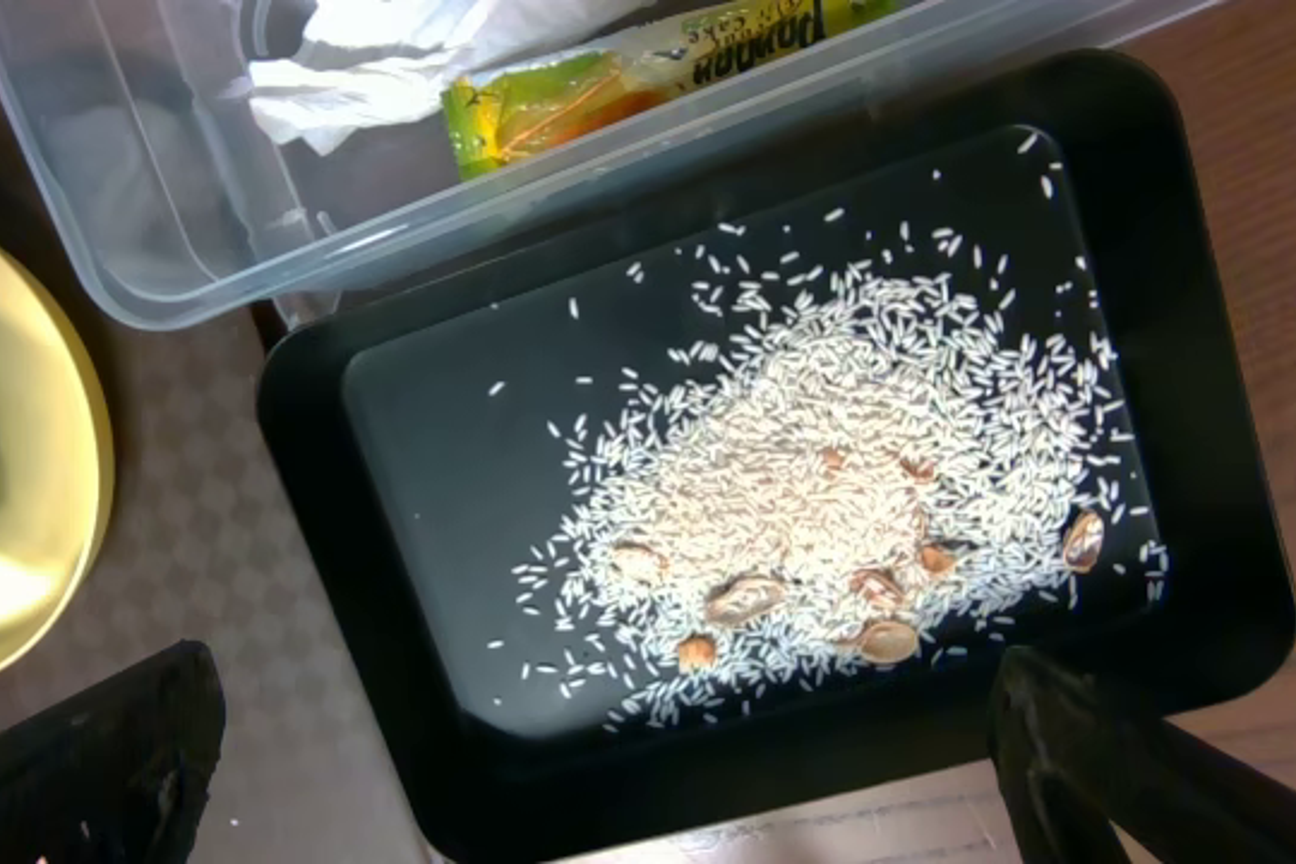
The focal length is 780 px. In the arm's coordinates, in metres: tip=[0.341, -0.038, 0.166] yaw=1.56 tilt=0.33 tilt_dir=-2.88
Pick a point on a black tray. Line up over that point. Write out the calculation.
Black tray: at (531, 788)
Spot straight below the gripper: (643, 473)
Gap right in the picture: about -0.040 m
Gap up in the picture: about -0.118 m
Picture right, in the arm's axes = (cos(yaw), sin(yaw)) = (cos(1.56), sin(1.56)) = (0.011, 1.000)
Picture up, in the arm's axes = (-sin(yaw), cos(yaw)) = (-1.000, 0.011)
Move = gap right * picture right + gap up * picture up = -0.040 * (0.011, 1.000) + (-0.118) * (-1.000, 0.011) = (0.118, -0.041) m
Goal = tip + move = (0.341, -0.038) + (0.118, -0.041) = (0.459, -0.079) m
Length of the move = sqrt(0.118^2 + (-0.041)^2) = 0.125 m
Lined up already (within 0.02 m)? 0.125 >= 0.02, so no
